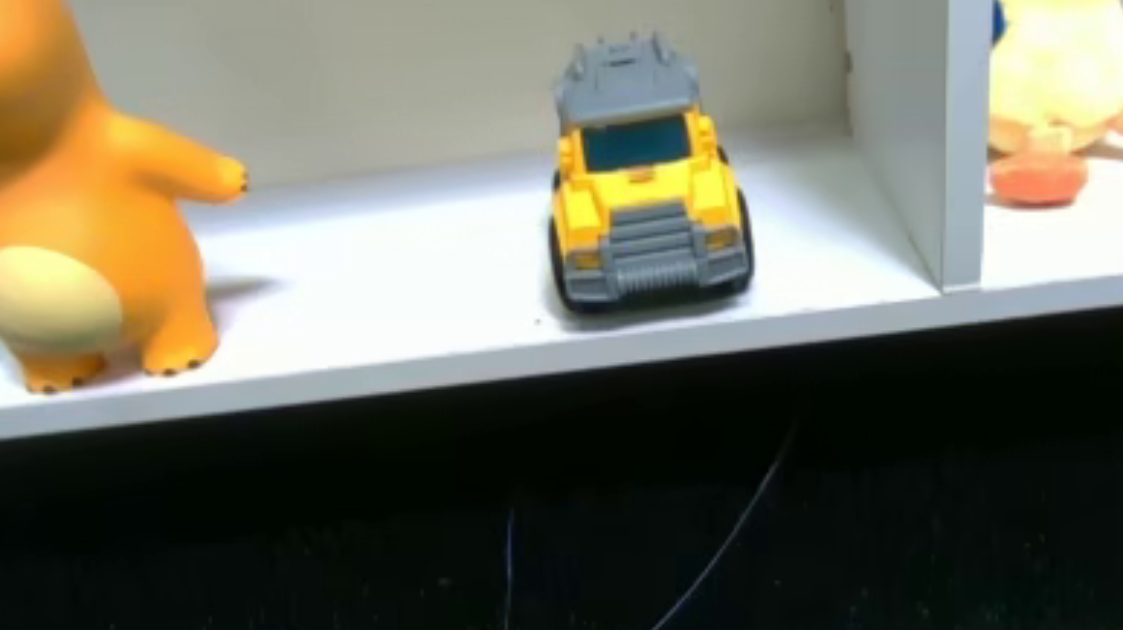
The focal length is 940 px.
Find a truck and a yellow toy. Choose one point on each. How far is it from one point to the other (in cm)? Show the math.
Truck: at (648, 227), depth: about 27.7 cm
Yellow toy: at (1066, 50), depth: about 32.4 cm
Difference in the image plane: about 15.9 cm
Depth difference = 32.4 - 27.7 = 4.7 cm
Distance = sqrt(difference in the image plane^2 + depth difference^2) = sqrt(15.9^2 + 4.7^2) = 16.6 cm
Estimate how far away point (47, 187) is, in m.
0.27
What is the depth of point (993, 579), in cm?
32.8
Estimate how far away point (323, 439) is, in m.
0.45
